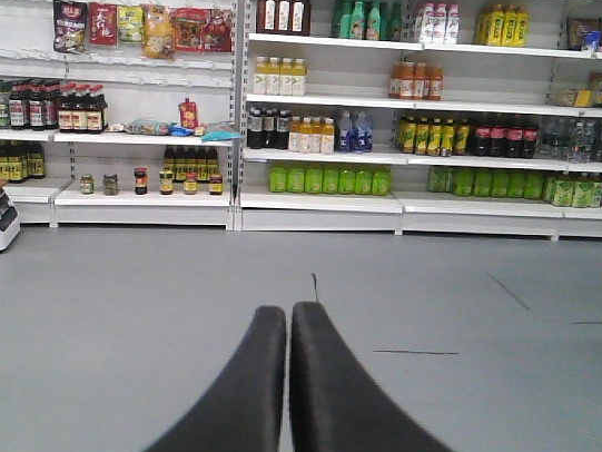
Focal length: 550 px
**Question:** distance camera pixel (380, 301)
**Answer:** 2.2 meters

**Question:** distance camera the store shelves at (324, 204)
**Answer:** 2.9 meters

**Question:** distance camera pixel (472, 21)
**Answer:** 3.0 meters

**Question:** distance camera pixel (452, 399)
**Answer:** 1.7 meters

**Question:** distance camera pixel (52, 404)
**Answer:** 1.5 meters

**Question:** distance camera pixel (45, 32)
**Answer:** 2.8 meters

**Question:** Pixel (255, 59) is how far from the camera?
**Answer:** 2.9 meters

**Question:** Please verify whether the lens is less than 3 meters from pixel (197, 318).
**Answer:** yep

